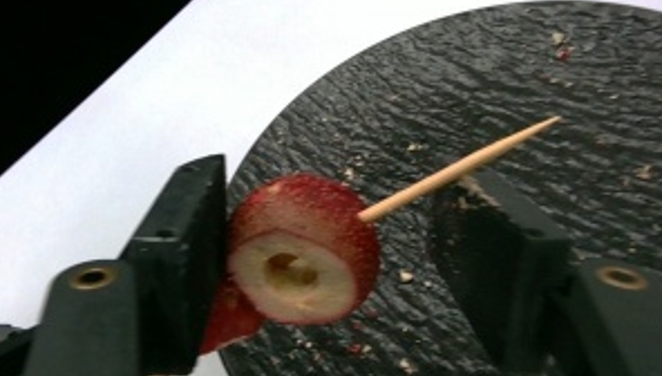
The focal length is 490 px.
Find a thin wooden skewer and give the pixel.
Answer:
[461, 171]

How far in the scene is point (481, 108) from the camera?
214 mm

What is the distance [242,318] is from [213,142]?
230 mm

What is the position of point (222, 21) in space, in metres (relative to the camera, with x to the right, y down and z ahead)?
(-0.104, -0.159, 0.450)

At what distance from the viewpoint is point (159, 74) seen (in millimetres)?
438

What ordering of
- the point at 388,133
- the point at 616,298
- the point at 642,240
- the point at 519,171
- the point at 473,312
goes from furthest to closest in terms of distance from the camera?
1. the point at 388,133
2. the point at 519,171
3. the point at 642,240
4. the point at 473,312
5. the point at 616,298

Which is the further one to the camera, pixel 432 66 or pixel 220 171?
pixel 432 66

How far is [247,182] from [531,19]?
0.497ft

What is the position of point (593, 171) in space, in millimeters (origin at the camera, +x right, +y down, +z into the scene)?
(90, -6, 174)

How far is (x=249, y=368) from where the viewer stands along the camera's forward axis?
17.2 cm

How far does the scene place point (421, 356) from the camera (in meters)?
0.158

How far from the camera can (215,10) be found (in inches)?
18.92

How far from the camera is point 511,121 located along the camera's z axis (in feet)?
0.668

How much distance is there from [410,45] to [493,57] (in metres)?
0.043

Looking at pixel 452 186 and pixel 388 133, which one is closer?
pixel 452 186

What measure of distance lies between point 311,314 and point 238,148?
21.5 cm

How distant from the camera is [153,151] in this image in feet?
1.146

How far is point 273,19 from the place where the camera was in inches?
15.81
